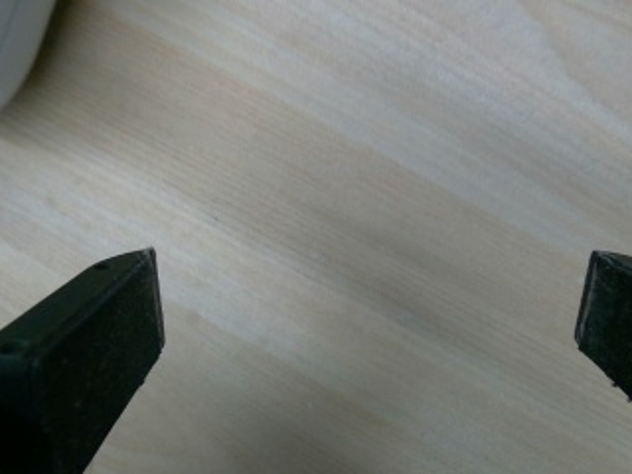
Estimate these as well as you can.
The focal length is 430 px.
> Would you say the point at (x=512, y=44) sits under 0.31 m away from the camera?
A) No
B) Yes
B)
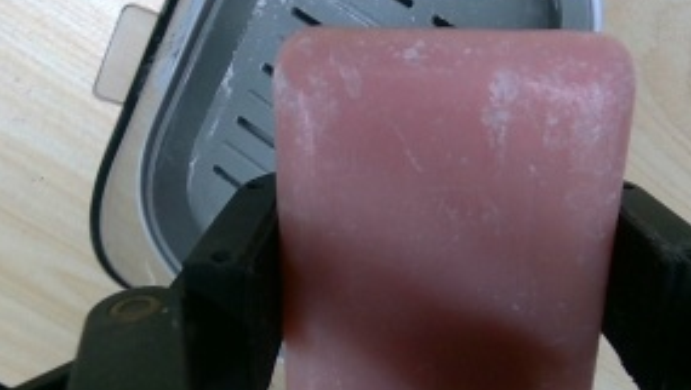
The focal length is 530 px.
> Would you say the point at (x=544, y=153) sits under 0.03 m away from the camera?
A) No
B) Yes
A)
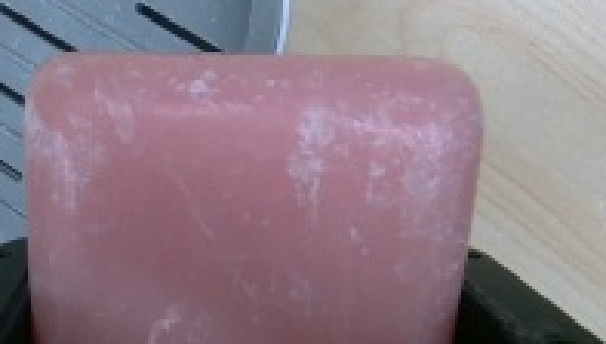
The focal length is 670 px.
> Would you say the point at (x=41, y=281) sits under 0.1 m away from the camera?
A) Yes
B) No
A)
